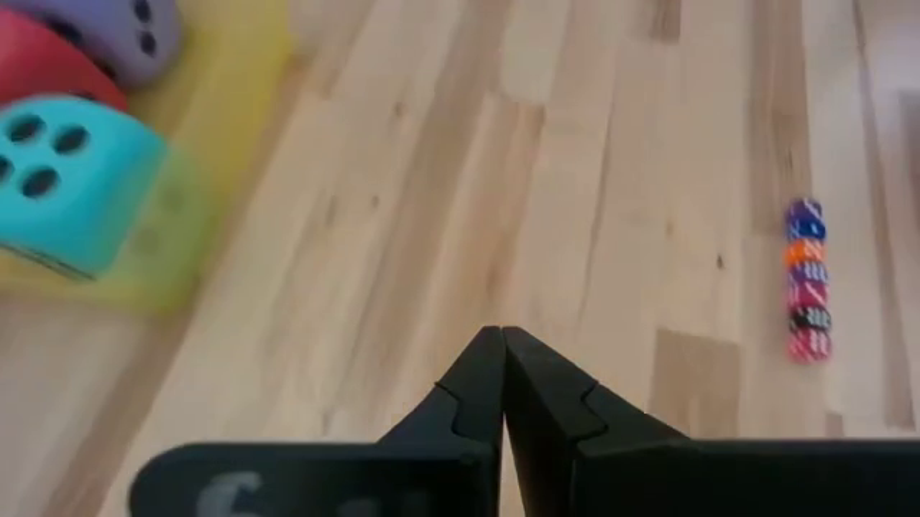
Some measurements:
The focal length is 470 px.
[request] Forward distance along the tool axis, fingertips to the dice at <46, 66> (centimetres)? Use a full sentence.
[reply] Ignoring sideways offset, the dice at <46, 66> is ahead of the fingertips along the gripper's axis by 18.5 cm.
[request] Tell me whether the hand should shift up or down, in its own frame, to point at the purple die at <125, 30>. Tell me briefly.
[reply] Move up.
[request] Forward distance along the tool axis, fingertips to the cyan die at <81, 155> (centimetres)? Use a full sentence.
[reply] Ignoring sideways offset, the cyan die at <81, 155> is ahead of the fingertips along the gripper's axis by 12.7 cm.
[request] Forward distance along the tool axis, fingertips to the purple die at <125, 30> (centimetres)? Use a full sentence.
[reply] Ignoring sideways offset, the purple die at <125, 30> is ahead of the fingertips along the gripper's axis by 24.6 cm.
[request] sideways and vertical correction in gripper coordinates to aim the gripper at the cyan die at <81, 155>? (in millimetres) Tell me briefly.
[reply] Go 193 mm left and 29 mm up.
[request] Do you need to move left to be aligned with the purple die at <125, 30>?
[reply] Yes.
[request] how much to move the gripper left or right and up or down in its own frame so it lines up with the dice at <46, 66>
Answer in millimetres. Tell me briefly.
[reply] Move 246 mm left and 71 mm up.
